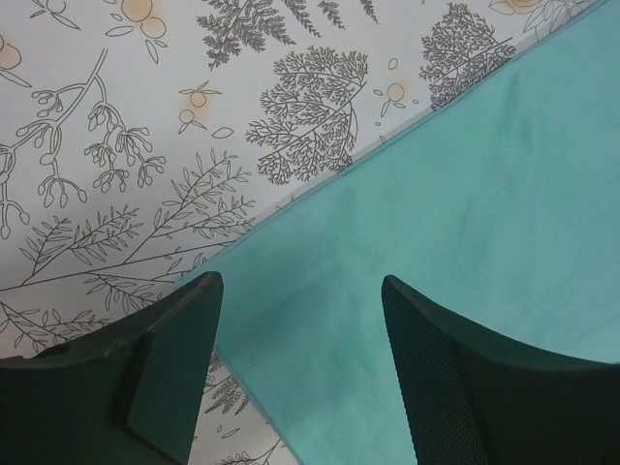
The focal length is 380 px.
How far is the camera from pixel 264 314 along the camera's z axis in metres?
0.183

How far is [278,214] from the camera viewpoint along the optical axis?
180 mm

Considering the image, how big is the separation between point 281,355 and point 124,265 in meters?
0.084

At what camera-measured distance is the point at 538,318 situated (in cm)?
22.4

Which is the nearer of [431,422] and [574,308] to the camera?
[431,422]

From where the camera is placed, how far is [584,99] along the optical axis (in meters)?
0.217

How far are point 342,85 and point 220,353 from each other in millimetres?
140

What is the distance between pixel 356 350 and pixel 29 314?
5.90 inches

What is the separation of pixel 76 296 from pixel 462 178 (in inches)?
7.69

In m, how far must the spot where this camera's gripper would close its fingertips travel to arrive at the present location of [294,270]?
0.035

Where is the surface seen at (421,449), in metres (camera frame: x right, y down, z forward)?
(0.031, 0.056, 0.098)

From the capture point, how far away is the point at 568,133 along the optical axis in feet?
0.710

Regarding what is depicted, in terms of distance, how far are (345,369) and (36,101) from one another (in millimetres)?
184

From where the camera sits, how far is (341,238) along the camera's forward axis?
0.188 meters

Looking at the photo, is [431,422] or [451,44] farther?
[451,44]

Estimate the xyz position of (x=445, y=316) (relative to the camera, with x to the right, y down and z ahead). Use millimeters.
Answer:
(37, 21, 99)

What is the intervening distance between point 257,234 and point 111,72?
0.300ft

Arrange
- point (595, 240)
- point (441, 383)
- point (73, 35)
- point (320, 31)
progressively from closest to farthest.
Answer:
point (441, 383) < point (73, 35) < point (320, 31) < point (595, 240)

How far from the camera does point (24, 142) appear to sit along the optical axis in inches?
5.93

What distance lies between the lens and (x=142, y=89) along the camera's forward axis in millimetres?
159

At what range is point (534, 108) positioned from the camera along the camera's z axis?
0.209m

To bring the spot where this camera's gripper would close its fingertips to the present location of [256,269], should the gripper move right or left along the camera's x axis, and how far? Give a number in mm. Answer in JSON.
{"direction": "left", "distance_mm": 20}

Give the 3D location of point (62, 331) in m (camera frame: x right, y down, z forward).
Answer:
(-0.103, 0.041, 0.161)

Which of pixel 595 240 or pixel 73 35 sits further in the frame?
pixel 595 240

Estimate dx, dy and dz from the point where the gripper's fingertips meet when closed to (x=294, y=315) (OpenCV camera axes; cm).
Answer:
(-0.2, 2.1, 3.7)

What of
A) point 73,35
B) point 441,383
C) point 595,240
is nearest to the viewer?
point 441,383

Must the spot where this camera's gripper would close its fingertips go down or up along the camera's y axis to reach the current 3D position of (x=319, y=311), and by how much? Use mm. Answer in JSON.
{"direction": "down", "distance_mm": 20}
